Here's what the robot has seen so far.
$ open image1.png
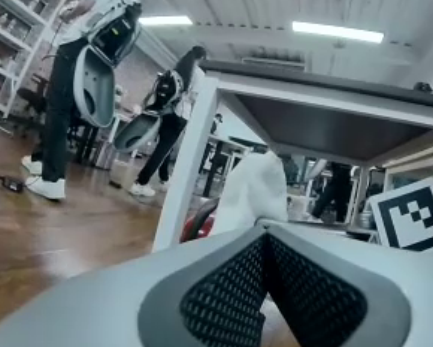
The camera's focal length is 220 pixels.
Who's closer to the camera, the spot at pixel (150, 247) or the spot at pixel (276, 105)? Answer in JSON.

{"value": "spot at pixel (276, 105)"}

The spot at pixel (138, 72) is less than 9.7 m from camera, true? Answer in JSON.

{"value": true}

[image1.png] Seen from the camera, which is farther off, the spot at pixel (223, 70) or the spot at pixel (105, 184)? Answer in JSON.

{"value": "spot at pixel (105, 184)"}

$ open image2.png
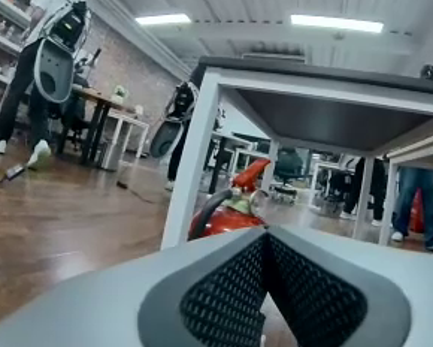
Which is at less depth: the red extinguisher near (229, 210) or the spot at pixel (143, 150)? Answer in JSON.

{"value": "red extinguisher near (229, 210)"}

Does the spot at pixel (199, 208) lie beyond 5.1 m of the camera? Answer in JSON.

{"value": false}

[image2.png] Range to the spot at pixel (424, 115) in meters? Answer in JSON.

{"value_m": 0.5}

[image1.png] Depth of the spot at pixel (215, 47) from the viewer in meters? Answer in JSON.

{"value_m": 4.7}

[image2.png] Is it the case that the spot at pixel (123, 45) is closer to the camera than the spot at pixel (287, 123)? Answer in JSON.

{"value": false}

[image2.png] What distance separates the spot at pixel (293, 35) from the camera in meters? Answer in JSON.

{"value_m": 3.3}

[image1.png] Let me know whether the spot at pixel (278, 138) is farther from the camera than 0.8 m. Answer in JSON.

{"value": true}

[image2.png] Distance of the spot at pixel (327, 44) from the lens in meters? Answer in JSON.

{"value_m": 3.1}

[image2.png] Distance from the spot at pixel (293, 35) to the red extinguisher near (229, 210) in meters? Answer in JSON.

{"value_m": 4.0}

